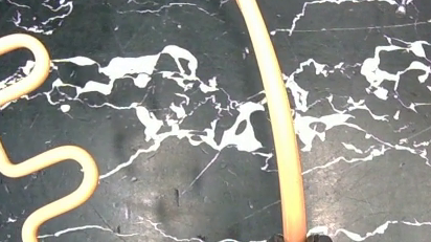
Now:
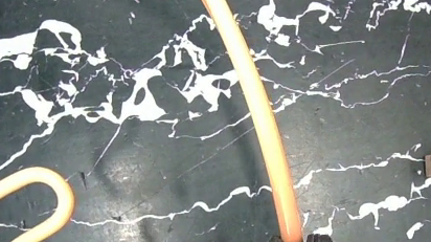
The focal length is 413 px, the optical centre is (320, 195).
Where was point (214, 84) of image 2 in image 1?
[311, 126]
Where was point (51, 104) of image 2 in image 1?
[161, 123]
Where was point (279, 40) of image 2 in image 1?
[378, 93]
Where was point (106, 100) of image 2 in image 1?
[210, 126]
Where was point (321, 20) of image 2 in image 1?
[420, 79]
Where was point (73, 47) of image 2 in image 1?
[189, 73]
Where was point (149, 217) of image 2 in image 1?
[231, 241]
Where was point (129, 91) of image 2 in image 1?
[232, 121]
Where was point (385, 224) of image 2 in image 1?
out of view
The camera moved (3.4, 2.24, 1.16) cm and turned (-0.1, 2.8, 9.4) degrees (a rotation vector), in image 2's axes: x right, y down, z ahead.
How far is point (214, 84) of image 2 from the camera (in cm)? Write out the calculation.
In image 1: (311, 126)
Lens distortion: small
Without the rotation = (311, 126) rotated by (0.1, -2.8, -9.4) degrees = (280, 129)
Parallax in x = 280 - 214 = 66 px
Pixels from centre = 280 - 320 = -40 px
Depth = (focal length * move right - pixels from centre * move ahead) / parallax = (413 * 3.4 - (-40) * 1.16) / 66 = (1404.2 - (-46.4)) / 66 = 1450.6 / 66 = 22.0 cm
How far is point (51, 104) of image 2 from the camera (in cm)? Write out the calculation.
In image 1: (161, 123)
Lens distortion: small
Without the rotation = (161, 123) rotated by (0.1, -2.8, -9.4) degrees = (127, 150)
Parallax in x = 127 - 51 = 76 px
Pixels from centre = 127 - 320 = -193 px
Depth = (focal length * move right - pixels from centre * move ahead) / parallax = (413 * 3.4 - (-193) * 1.16) / 76 = (1404.2 - (-223.88)) / 76 = 1628.08 / 76 = 21.4 cm
